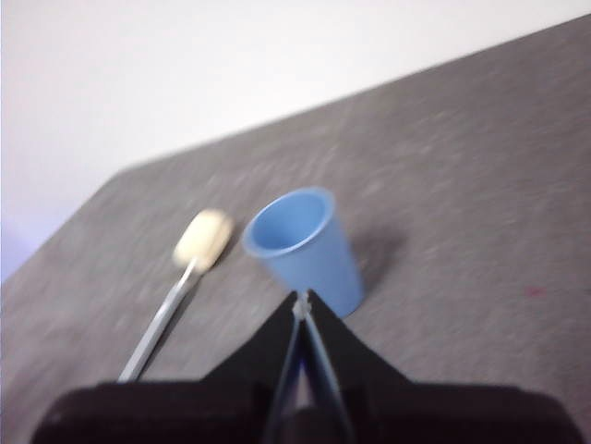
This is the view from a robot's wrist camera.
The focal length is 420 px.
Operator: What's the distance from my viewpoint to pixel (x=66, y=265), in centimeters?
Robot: 75.2 cm
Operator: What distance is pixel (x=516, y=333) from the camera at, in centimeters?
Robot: 30.4 cm
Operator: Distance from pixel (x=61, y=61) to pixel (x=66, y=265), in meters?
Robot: 0.455 m
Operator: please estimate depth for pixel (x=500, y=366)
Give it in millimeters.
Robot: 292 mm
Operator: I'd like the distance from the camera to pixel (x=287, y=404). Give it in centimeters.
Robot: 9.8 cm
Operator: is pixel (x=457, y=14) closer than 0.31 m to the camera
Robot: no
